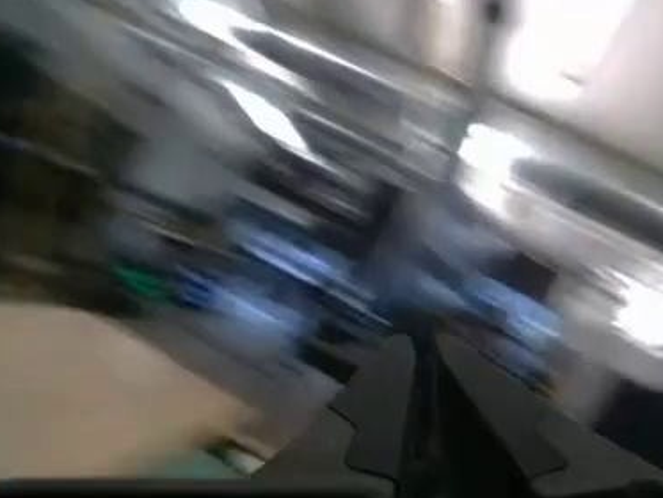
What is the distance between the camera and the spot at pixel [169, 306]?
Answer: Close to 3.84 m.
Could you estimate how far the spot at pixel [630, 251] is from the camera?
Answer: Maybe 3.53 m.
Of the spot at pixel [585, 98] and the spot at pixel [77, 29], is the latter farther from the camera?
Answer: yes
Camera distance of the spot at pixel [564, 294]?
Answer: Estimated at 3.60 m.
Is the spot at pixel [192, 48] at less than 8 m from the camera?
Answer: yes
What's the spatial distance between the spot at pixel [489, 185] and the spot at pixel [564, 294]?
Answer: Roughly 0.85 m in a straight line.
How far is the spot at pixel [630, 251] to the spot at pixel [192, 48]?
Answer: Straight line: 3.08 m.
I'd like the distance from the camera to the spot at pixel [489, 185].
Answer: That's 3.67 m.
